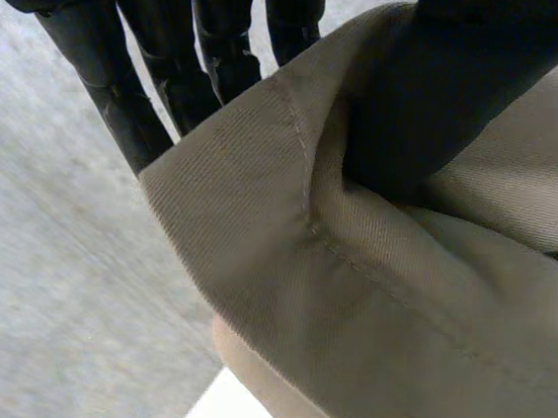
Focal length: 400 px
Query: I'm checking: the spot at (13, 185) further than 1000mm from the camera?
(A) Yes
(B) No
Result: B
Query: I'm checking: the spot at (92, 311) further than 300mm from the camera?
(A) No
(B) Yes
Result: B
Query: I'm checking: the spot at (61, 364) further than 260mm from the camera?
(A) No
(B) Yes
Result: B
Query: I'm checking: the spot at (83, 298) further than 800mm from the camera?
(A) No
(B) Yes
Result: A
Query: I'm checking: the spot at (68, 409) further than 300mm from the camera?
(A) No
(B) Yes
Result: B
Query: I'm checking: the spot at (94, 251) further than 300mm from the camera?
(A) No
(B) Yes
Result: B
